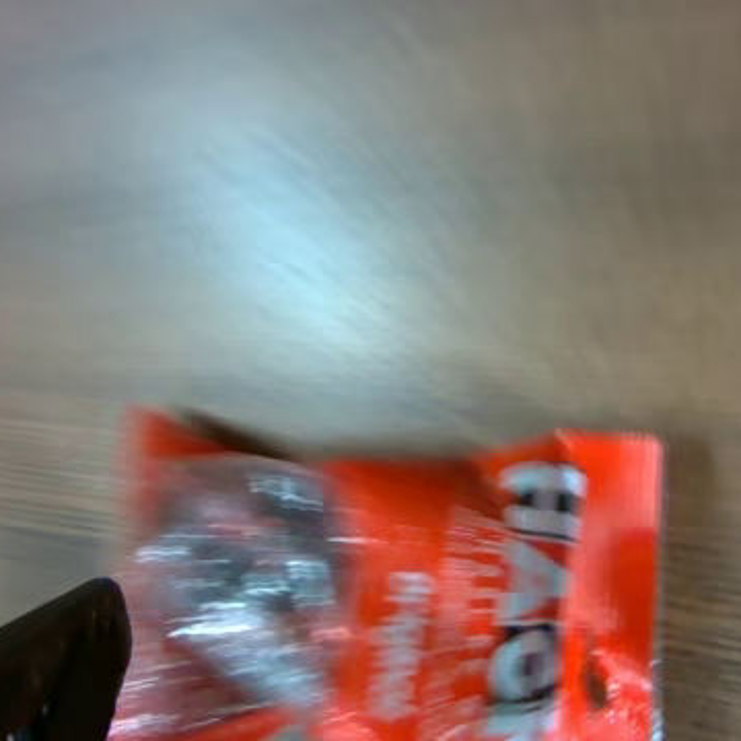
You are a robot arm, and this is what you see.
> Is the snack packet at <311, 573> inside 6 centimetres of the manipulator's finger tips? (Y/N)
N
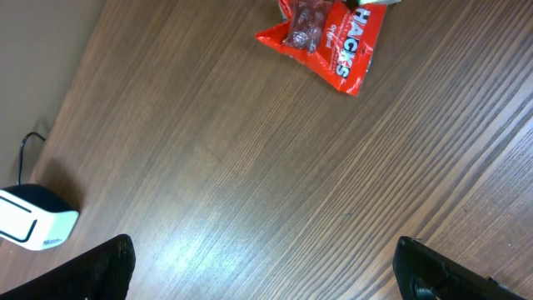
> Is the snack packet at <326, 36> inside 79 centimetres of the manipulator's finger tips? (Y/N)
Y
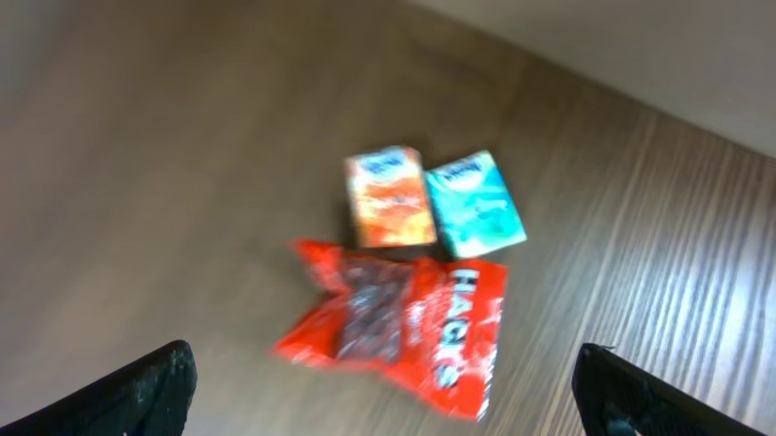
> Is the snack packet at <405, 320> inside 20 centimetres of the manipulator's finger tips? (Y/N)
Y
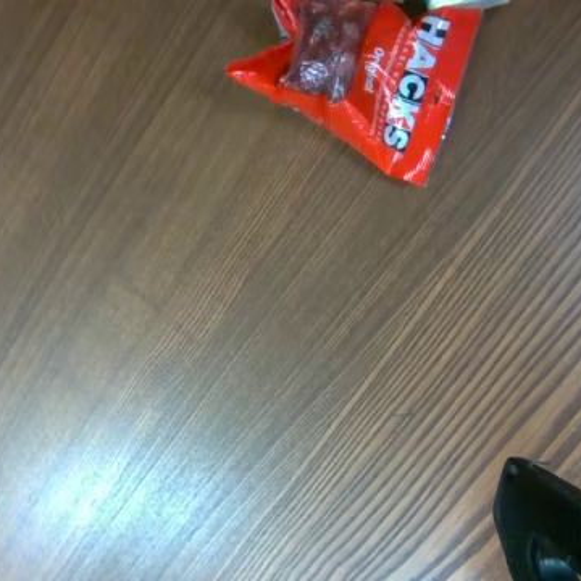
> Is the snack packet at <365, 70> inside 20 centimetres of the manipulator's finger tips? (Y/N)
N
